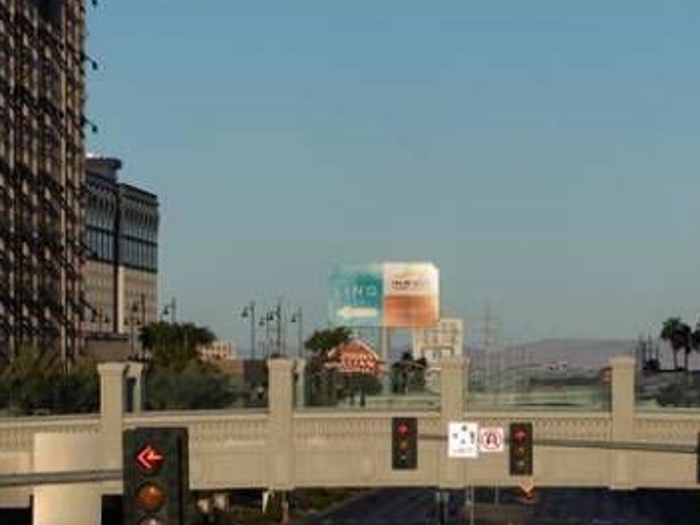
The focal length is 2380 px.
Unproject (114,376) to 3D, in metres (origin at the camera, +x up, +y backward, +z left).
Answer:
(-3.36, -70.75, 6.95)

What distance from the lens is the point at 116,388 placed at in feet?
232

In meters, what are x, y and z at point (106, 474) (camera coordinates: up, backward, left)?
(-2.82, -32.03, 3.24)

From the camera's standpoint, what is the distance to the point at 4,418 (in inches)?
2847

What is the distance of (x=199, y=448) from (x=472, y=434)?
27.9 ft

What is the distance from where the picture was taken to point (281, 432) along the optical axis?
231 ft

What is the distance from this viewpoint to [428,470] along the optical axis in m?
69.8

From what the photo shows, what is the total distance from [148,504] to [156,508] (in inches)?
5.2

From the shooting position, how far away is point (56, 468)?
7045 centimetres

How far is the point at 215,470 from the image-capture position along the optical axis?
71.1 meters

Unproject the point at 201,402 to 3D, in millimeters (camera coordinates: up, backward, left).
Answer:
(-4438, -76063, 4696)

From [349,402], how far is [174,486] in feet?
118

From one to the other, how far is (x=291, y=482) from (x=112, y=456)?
5.33m

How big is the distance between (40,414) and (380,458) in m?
11.0

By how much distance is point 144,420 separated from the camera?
71426 mm

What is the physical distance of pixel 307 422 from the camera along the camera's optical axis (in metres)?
70.5

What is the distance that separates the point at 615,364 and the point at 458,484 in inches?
248

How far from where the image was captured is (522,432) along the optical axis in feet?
180
